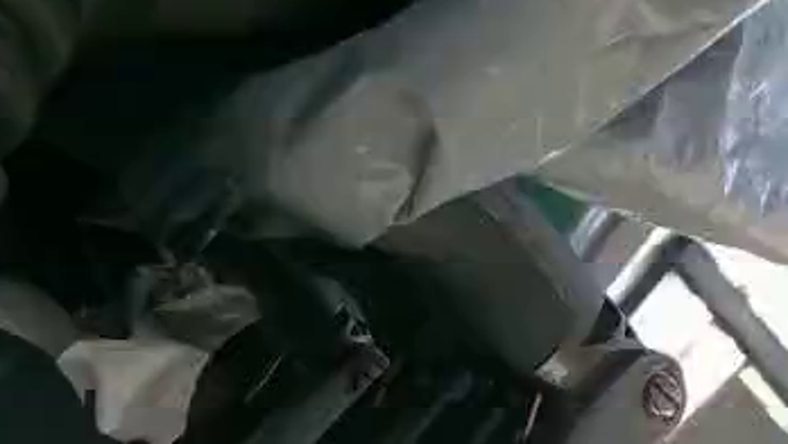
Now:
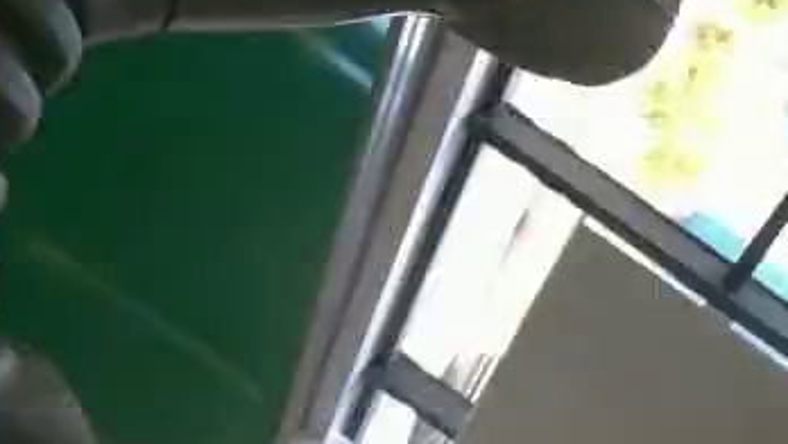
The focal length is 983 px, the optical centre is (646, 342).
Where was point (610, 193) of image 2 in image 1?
[772, 350]
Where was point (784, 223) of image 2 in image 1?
out of view
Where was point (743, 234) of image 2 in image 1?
out of view
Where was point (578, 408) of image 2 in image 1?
out of view
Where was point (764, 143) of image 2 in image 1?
out of view
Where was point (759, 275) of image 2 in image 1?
out of view
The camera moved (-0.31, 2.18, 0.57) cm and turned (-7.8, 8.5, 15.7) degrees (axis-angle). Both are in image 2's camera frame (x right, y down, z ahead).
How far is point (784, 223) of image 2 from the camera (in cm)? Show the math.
In image 1: out of view, so can't triangulate
Depth ≈ 284.3 cm
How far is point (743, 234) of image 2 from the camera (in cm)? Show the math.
In image 1: out of view, so can't triangulate
Depth ≈ 291.9 cm
